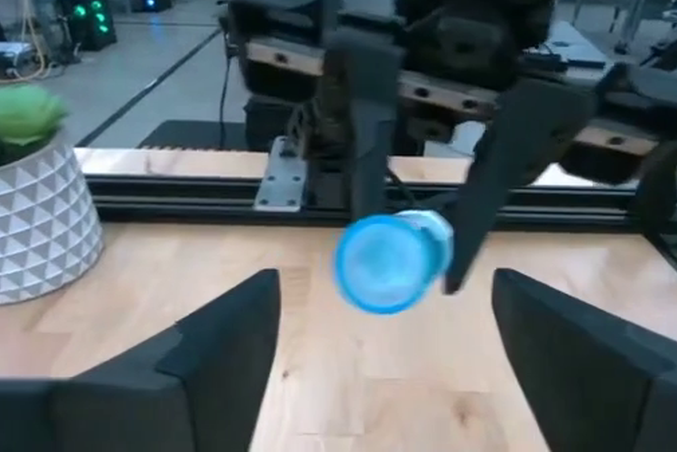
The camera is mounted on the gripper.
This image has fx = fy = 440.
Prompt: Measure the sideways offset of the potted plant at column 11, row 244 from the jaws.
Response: 283 mm left

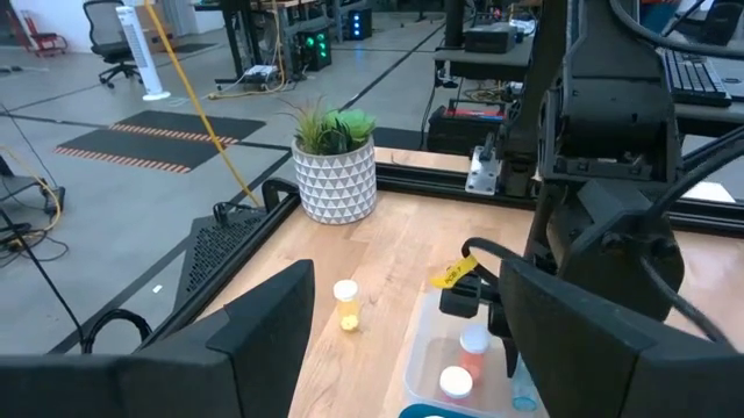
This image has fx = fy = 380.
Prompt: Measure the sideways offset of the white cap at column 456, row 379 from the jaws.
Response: 58 mm right

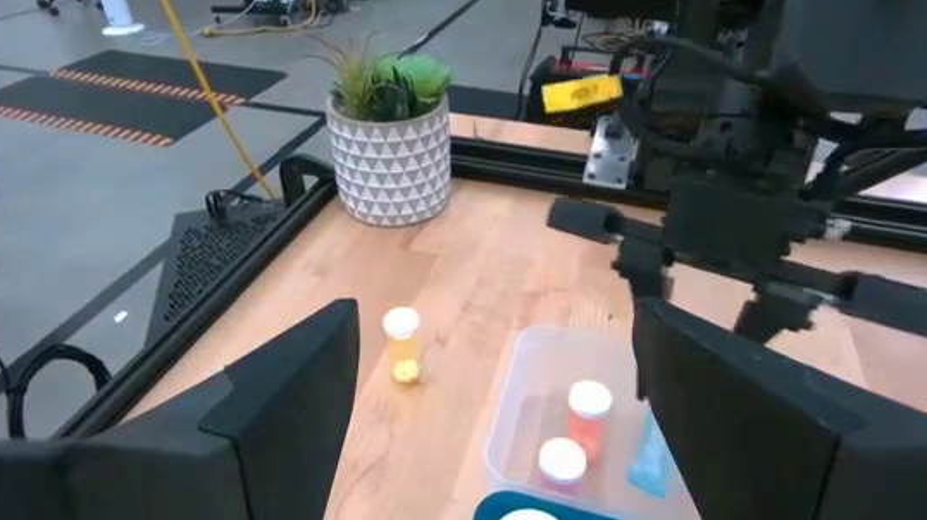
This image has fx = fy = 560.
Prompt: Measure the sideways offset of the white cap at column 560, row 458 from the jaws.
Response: 53 mm right

